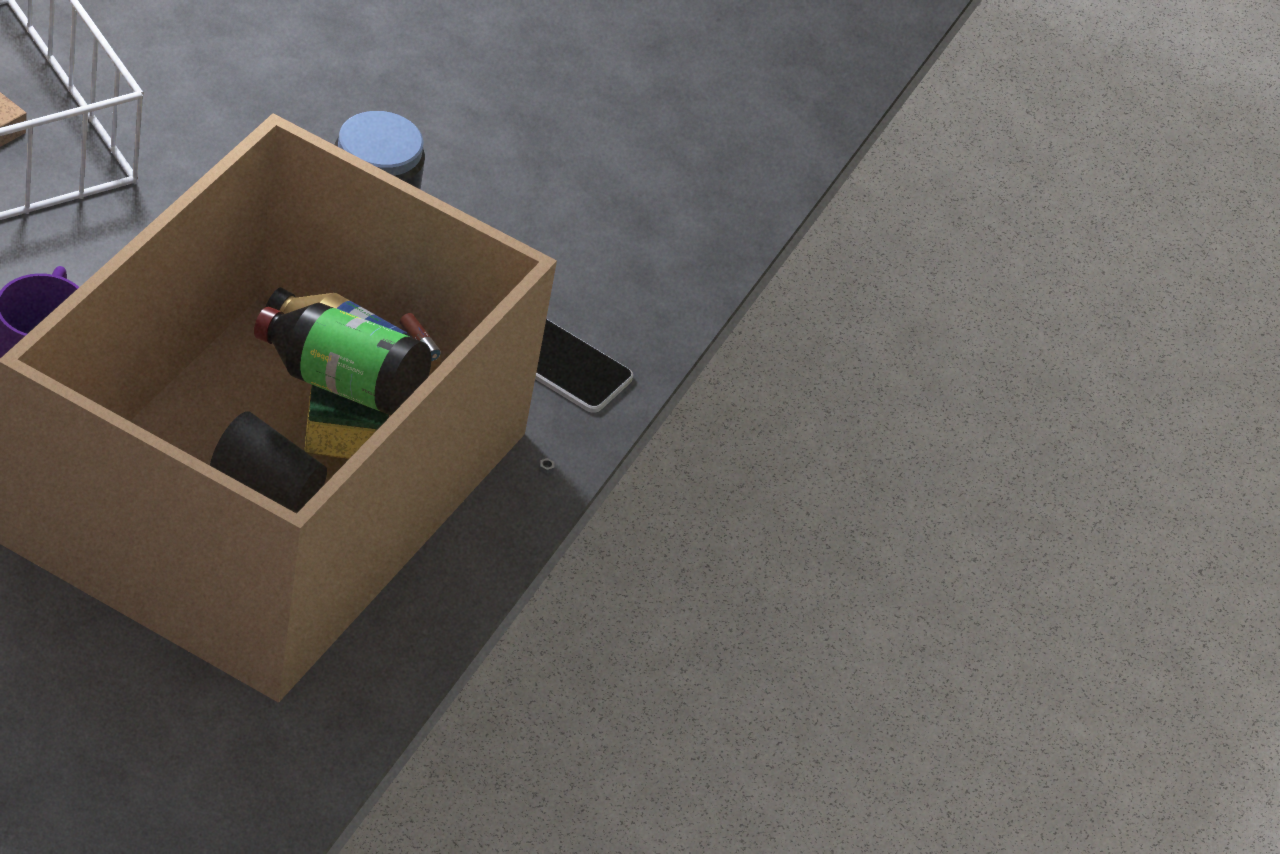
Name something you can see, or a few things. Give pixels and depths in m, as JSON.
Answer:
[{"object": "bottle", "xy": [346, 354], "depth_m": 3.101}]

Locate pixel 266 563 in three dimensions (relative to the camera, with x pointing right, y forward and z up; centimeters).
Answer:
(-30.4, 294.5, -11.1)

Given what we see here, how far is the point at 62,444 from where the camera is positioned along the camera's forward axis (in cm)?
299.4

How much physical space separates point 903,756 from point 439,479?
0.972 m

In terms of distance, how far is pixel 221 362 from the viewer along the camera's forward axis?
3313 millimetres

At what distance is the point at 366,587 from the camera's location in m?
3.114

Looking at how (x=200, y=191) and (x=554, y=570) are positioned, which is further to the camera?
(x=554, y=570)

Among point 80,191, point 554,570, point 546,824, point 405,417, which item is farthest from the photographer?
point 554,570

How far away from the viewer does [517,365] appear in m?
3.197

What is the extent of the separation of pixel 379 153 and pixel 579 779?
81.4 centimetres

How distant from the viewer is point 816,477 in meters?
4.223

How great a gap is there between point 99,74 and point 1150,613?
4.539 feet

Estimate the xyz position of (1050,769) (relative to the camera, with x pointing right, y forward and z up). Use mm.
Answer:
(451, 3967, -376)

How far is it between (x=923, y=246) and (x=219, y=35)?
1.200 metres

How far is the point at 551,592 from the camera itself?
4.036m

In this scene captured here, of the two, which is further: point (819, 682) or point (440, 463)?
point (819, 682)

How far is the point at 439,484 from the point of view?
10.365 feet

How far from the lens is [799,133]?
366.5 cm
